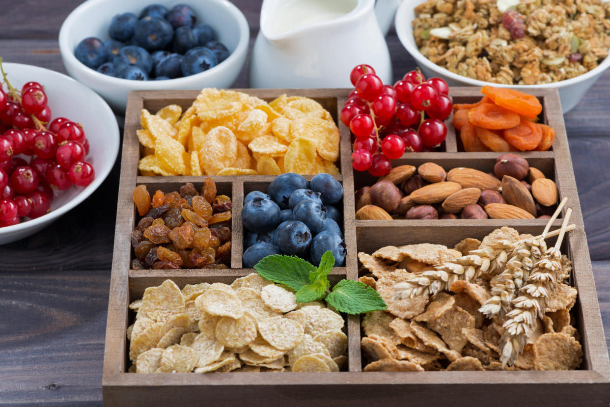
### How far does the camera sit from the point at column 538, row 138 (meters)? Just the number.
0.481

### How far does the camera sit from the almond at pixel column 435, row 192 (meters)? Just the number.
0.467

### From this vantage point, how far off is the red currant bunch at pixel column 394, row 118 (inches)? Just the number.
19.5

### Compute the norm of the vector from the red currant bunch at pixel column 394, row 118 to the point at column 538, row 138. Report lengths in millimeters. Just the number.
73

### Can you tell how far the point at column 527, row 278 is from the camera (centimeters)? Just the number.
41.4

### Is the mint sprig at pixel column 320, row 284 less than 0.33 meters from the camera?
no

